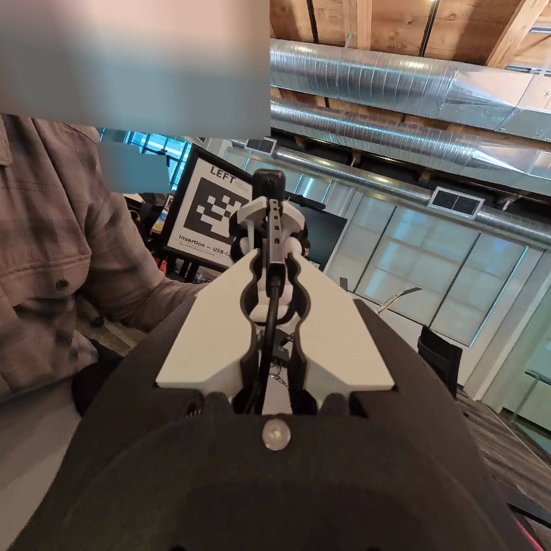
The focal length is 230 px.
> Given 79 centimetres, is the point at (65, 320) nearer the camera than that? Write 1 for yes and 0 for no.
1
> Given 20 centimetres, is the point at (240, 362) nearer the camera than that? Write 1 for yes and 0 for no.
1
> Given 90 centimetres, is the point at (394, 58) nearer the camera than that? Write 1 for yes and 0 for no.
0
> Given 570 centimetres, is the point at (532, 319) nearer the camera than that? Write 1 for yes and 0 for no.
1
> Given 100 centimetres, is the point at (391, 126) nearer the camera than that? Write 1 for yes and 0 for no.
0
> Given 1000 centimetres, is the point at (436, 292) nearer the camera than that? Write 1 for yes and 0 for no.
1
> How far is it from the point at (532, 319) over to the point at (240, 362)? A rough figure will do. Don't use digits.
Five hundred sixty-two centimetres
